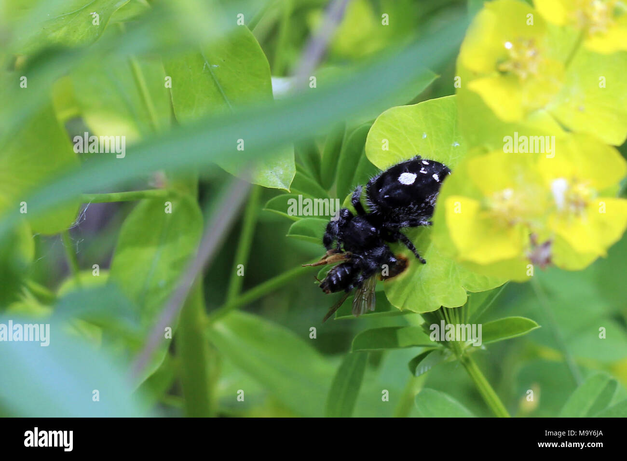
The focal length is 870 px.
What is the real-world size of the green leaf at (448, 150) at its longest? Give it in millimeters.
16 mm.

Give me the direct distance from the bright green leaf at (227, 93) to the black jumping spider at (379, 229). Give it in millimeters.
18 mm.

